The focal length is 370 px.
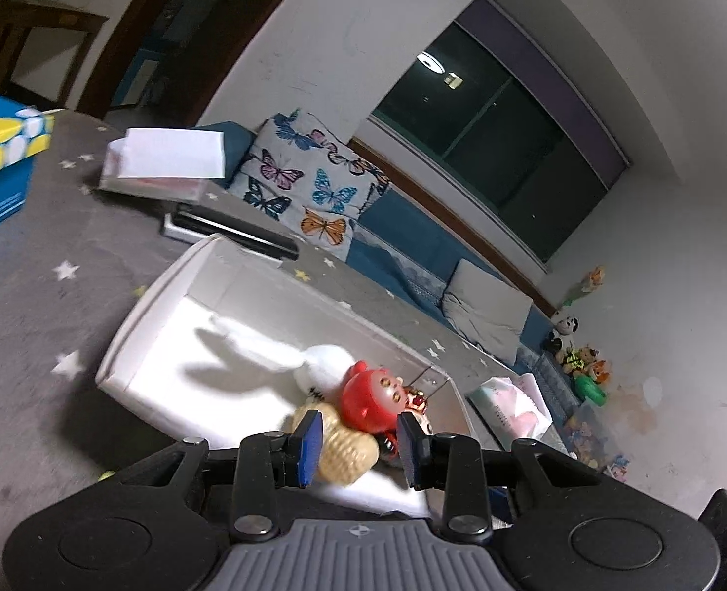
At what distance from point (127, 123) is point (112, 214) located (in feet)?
9.238

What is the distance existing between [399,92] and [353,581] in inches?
110.20

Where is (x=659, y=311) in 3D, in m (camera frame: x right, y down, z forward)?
(1.984, 0.047, 1.869)

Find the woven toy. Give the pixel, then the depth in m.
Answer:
(346, 451), 0.238 m

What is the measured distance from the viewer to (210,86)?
5.453ft

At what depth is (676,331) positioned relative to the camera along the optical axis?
1688 millimetres

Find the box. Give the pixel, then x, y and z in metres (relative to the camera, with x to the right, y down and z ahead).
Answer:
[146,305], at (-0.122, 0.003, 0.181)

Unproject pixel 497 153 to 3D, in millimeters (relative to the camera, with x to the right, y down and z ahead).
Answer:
(1054, -1150, 2633)

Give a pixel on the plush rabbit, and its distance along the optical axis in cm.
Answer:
[280,352], 25.9 cm

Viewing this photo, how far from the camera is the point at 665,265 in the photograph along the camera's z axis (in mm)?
1954

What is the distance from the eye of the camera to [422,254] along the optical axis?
2083 mm

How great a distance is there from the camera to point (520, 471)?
79mm

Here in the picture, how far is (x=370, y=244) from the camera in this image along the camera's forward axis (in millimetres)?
1961

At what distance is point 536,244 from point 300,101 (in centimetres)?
231.2

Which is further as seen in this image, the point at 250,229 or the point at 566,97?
the point at 566,97

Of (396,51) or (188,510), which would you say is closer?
(188,510)

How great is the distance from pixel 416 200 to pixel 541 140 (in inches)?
52.44

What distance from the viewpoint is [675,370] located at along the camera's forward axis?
62.42 inches

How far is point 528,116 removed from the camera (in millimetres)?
2483
